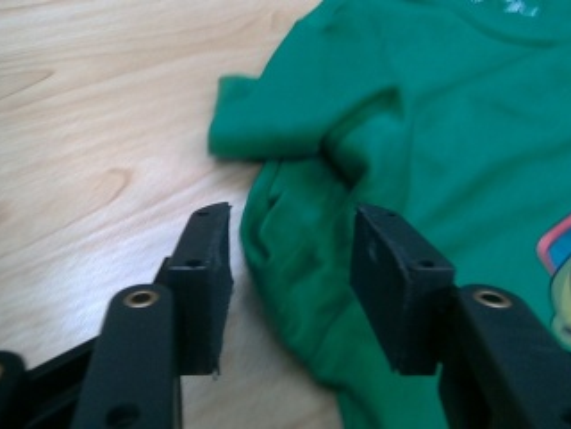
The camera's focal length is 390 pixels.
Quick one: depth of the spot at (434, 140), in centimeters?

14.8 cm.

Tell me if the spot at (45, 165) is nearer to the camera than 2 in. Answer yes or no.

No.

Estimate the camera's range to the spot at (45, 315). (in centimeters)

10.7 cm.

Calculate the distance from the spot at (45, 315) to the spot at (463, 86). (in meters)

0.181 m.

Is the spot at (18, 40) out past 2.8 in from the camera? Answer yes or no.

Yes.

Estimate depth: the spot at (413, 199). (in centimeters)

12.9 cm.

